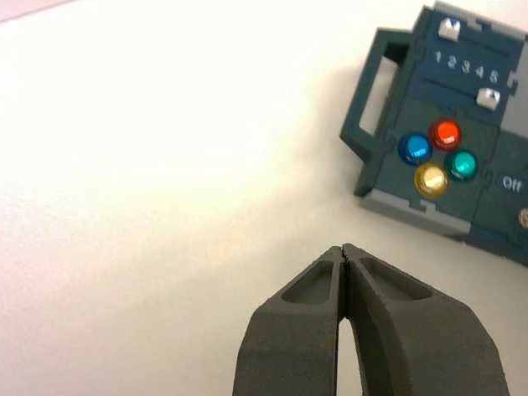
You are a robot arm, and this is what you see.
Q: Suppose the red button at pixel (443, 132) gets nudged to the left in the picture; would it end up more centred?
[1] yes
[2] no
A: 1
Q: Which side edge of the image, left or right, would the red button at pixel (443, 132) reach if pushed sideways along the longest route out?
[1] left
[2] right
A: 1
